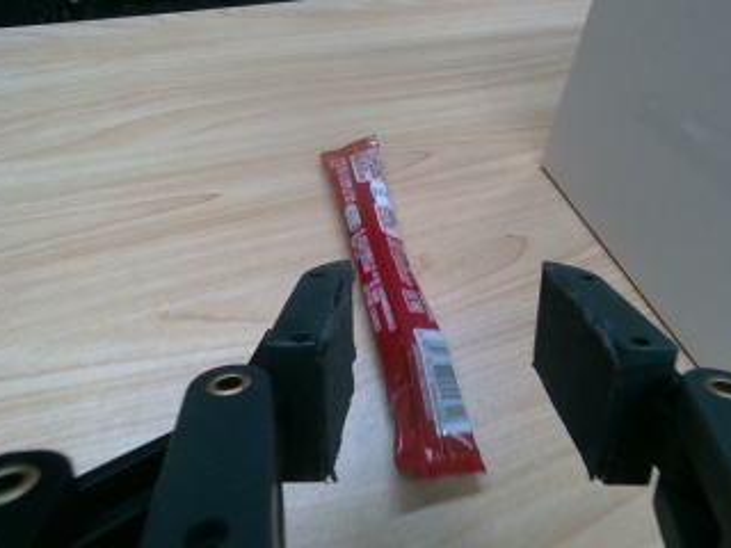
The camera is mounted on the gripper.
(1) depth from camera for the worktop at column 97, row 192
Give it in cm. No need to be exact. Return JSON.
Solution: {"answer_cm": 22}
(2) Give me the range from the camera to the spot at column 119, row 279. Give it in cm. No need to be exact. Return JSON.
Solution: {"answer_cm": 19}
(3) How much distance separates the camera from the red stick sachet at column 400, row 309, in cm? No need to be exact. Return JSON.
Solution: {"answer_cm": 16}
(4) Judging from the image, how far is the worktop at column 97, row 192 from the red stick sachet at column 400, row 309, in cm? No need to be exact. Return JSON.
Solution: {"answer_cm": 14}
(5) how far is it the organizer box at column 700, row 160 to the spot at column 94, row 259
Give it in cm. No need to be exact. Return JSON.
Solution: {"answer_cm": 21}
(6) What's the distance from my viewpoint to the organizer box at column 700, row 160, in cm? No need to be exact. Return JSON.
Solution: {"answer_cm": 14}
